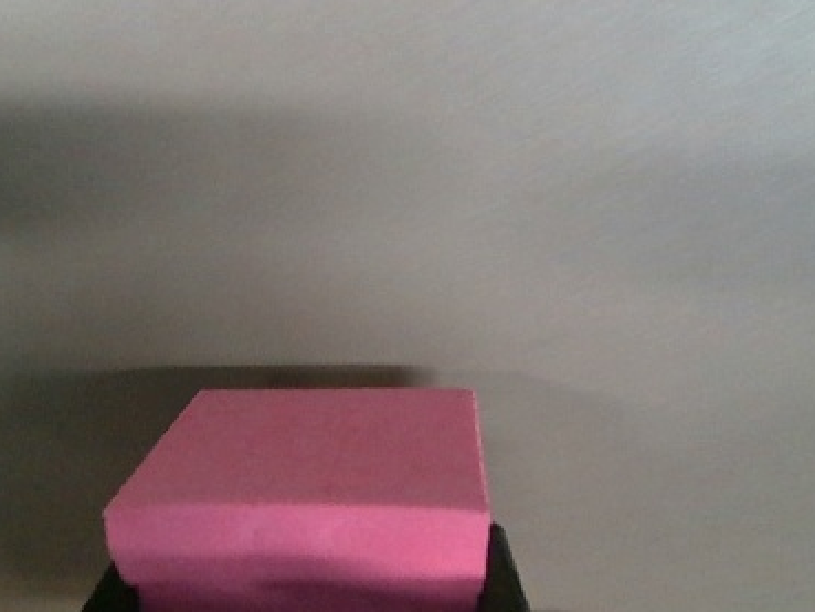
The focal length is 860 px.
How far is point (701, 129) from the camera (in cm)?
19.3
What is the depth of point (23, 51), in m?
0.20
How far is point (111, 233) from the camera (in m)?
0.20
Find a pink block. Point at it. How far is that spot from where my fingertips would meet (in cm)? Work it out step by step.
Where the fingertips would meet: at (317, 560), depth ≈ 16.4 cm
Pink block: at (297, 533), depth ≈ 12.8 cm
Ahead = object depth - fingertip depth = 12.8 - 16.4 = -3.6 cm
Right of the fingertips ≈ -0.1 cm
Down from the fingertips ≈ -1.7 cm
Straight-line distance = sqrt(ahead^2 + right^2 + down^2) = sqrt((-3.6)^2 + (-0.1)^2 + (-1.7)^2) = 4.0 cm
